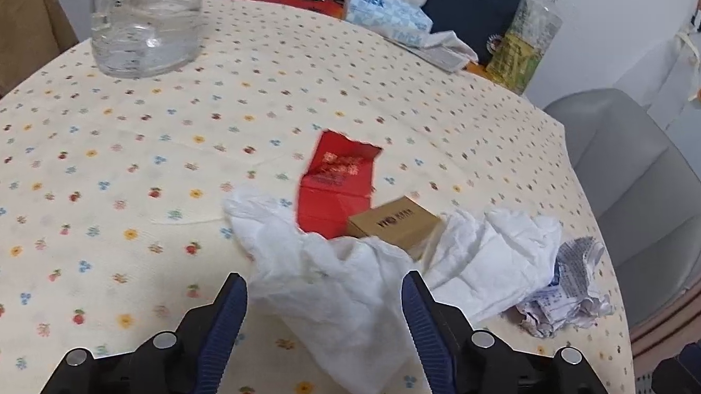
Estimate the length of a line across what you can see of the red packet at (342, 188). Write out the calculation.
True span ≈ 4.6 cm
Edges: (302, 175), (371, 198)
Span in the image = √((371 - 302)² + (198 - 175)²) = 73 px
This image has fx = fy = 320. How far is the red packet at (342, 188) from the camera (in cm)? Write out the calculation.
Depth = focal length · true span / span in the image = 320 · 4.6 / 73 = 20.2 cm
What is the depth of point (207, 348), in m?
0.073
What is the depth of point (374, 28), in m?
0.448
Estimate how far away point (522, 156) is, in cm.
33.1
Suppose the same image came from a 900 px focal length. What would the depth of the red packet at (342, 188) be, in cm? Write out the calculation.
Depth = focal length · true span / span in the image = 900 · 4.6 / 73 = 56.7 cm
